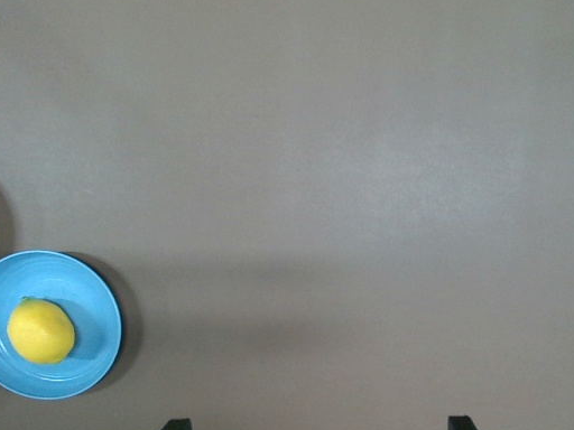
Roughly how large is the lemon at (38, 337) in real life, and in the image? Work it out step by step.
Physical size ≈ 7.6 cm
Endpoints: (27, 360), (54, 305)
Size in pixels = sqrt((54 - 27)^2 + (360 - 305)^2) = 61 px
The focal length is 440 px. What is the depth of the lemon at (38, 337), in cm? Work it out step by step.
Distance from the camera = focal length * physical size / size in pixels = 440 * 7.6 / 61 = 54.8 cm
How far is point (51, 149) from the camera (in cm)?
55.9
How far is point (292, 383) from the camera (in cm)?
59.9
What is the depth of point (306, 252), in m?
0.578
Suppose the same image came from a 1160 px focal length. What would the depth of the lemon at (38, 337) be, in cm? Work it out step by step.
Distance from the camera = focal length * physical size / size in pixels = 1160 * 7.6 / 61 = 144.5 cm
